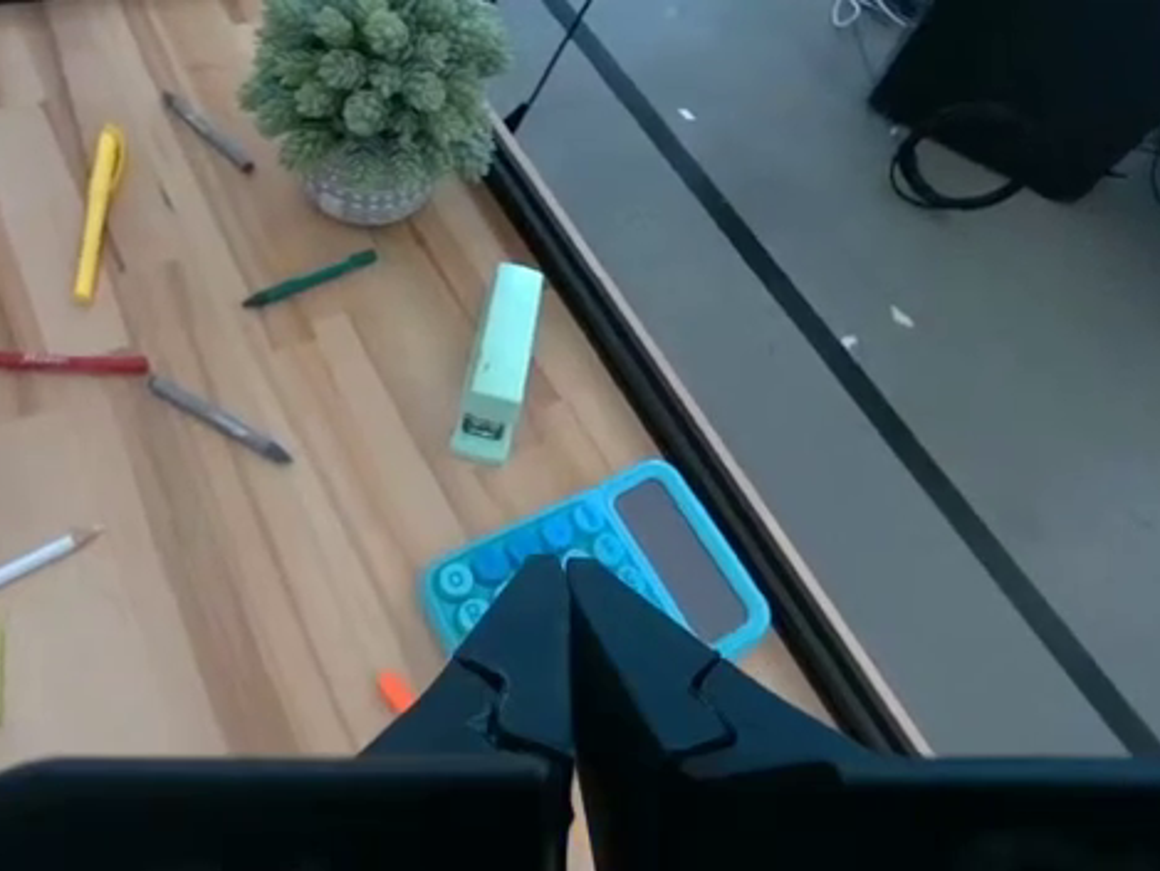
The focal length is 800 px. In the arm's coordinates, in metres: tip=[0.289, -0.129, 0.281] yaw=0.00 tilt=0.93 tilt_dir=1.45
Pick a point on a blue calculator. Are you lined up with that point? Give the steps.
Blue calculator: pixel (634, 523)
Spot straight below the gripper: (407, 836)
Gap right in the image ≈ 0.109 m
Gap up in the image ≈ 0.151 m
Image right, in the arm's axes = (cos(yaw), sin(yaw)) = (cos(0.00), sin(0.00)) = (1.000, 0.000)
Image up, in the arm's axes = (-sin(yaw), cos(yaw)) = (0.000, 1.000)
Move = gap right · image right + gap up · image up = 0.109 · (1.000, 0.000) + 0.151 · (0.000, 1.000) = (0.109, 0.151) m
Goal = tip + move = (0.289, -0.129) + (0.109, 0.151) = (0.398, 0.022) m
Length of the move = √(0.109² + 0.151²) = 0.186 m
Lined up (within 0.02 m)? 0.186 ≥ 0.02, so no
